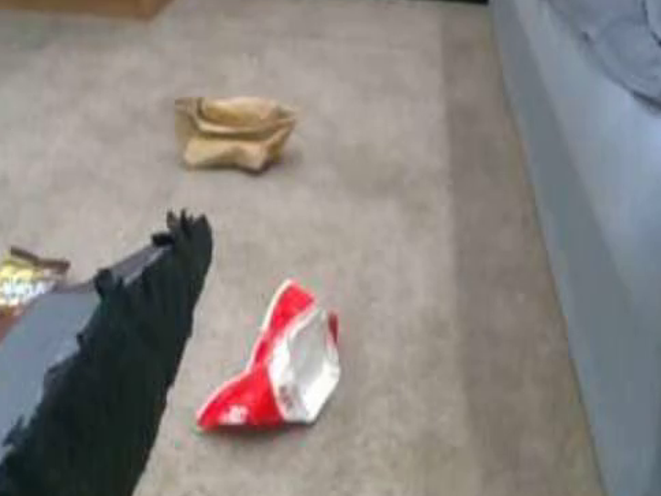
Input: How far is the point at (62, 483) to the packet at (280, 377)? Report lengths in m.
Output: approximately 0.563 meters
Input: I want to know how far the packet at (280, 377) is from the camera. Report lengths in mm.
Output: approximately 635 millimeters
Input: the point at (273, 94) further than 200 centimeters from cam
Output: nope
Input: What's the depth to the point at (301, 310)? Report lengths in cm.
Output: approximately 72.4 centimeters
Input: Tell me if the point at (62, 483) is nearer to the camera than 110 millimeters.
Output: yep
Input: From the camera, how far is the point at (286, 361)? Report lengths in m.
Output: approximately 0.637 meters
